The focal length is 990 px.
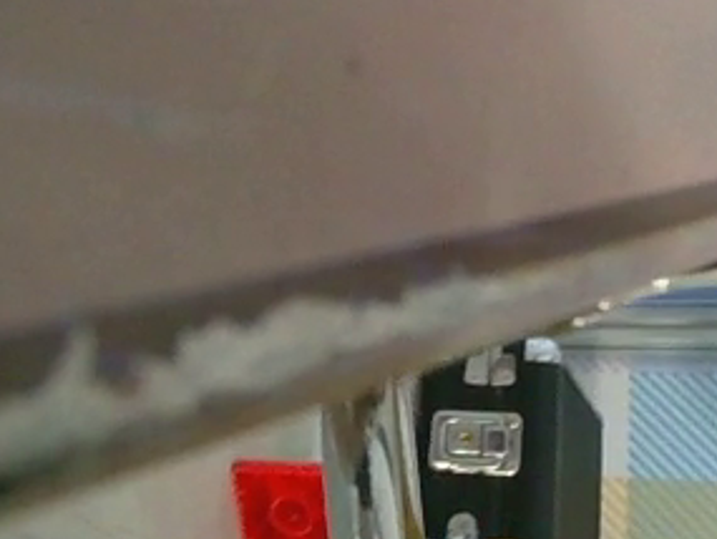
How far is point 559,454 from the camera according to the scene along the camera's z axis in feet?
1.465

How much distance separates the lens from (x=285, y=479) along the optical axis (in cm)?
28.5

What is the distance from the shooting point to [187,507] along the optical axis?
264 mm

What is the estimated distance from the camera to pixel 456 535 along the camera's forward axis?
17.02 inches

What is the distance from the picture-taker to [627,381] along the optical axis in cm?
80.3

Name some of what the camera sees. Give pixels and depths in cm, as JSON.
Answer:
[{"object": "small red block", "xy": [277, 510], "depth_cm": 28.9}]
